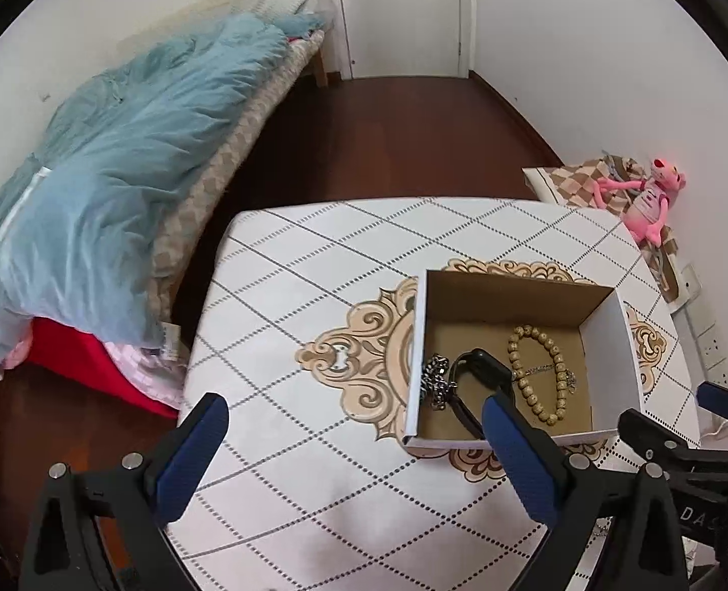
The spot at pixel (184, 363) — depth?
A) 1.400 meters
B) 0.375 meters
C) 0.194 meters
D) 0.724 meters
B
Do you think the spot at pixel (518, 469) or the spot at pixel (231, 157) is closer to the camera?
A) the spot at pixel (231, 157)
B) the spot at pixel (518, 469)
B
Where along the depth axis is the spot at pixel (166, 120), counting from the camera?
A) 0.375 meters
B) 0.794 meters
A
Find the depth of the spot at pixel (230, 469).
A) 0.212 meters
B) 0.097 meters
A
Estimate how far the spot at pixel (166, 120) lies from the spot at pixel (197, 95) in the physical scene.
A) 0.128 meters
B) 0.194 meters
A
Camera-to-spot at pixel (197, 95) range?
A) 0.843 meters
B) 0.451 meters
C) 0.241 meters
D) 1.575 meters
B
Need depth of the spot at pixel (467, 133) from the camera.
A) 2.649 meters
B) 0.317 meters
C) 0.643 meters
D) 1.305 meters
D
